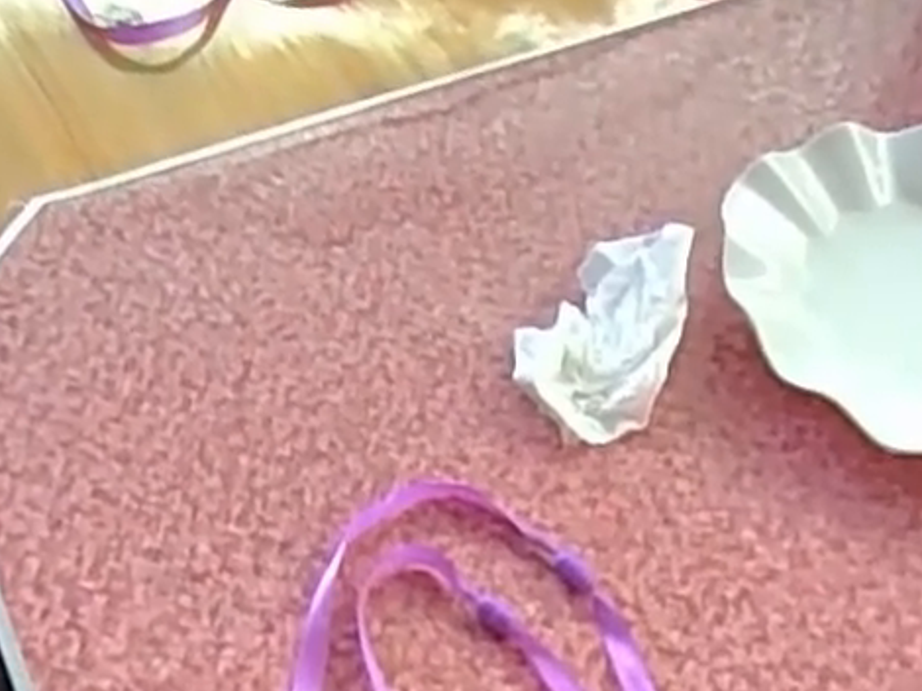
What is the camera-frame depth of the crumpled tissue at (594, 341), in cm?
54.5
